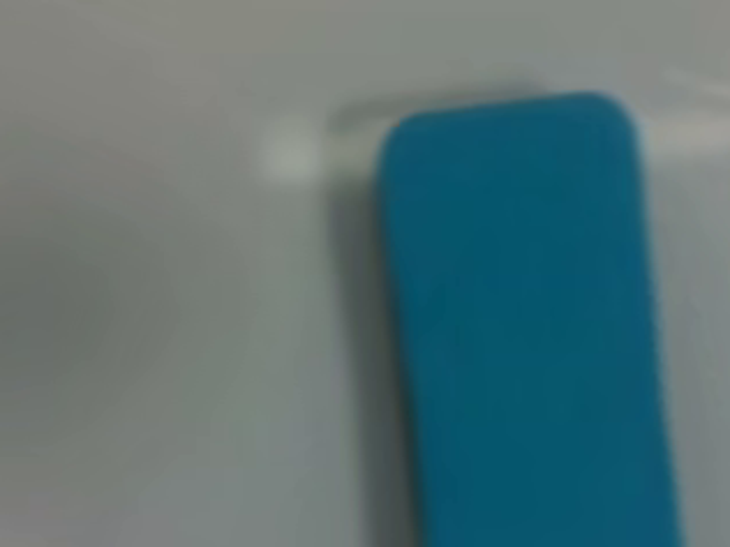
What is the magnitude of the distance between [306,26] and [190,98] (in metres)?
0.026

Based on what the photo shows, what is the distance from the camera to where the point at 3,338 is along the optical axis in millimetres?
267

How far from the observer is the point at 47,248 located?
0.879 feet

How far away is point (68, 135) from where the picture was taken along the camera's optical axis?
0.270 m

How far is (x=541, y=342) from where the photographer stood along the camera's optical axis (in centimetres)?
25.2

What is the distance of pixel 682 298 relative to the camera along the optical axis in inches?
10.48

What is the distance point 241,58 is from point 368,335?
0.188 ft

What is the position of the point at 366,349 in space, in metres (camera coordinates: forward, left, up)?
(0.266, 0.000, -0.014)

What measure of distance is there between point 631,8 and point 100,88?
10.1cm

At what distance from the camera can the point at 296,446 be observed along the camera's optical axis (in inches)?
10.38

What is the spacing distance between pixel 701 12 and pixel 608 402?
0.259ft

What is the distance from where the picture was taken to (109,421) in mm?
265

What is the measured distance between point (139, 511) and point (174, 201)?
2.29 inches

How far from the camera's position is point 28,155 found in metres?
0.270

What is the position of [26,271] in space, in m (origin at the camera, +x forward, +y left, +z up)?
(0.268, 0.062, 0.000)

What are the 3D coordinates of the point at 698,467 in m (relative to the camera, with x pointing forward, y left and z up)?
(0.263, -0.064, -0.037)

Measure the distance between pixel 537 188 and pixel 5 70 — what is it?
101mm

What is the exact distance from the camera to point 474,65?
0.270m
